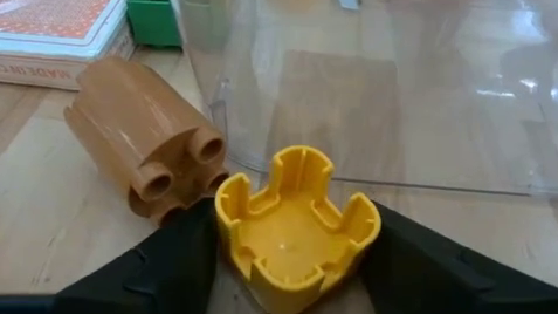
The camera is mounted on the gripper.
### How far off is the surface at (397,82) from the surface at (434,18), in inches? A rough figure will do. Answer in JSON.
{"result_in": 2}

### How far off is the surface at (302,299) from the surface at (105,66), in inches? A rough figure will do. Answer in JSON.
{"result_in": 3}

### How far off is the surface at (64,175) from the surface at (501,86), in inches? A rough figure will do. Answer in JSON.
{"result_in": 6}

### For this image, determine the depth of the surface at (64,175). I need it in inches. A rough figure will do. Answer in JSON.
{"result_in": 5}

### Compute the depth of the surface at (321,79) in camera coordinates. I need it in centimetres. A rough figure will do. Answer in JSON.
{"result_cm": 15}

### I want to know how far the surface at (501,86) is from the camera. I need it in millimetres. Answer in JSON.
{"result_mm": 150}

